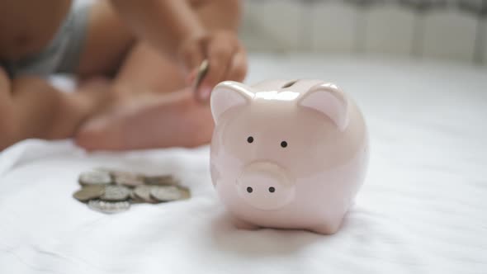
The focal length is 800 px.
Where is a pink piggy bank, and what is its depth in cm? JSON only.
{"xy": [286, 153], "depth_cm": 41.6}
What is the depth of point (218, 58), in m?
0.522
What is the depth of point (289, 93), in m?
0.429
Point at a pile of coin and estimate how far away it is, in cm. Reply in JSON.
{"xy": [126, 190], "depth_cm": 48.6}
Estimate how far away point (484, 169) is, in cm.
52.9
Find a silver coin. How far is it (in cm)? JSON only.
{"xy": [109, 206], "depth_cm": 46.7}
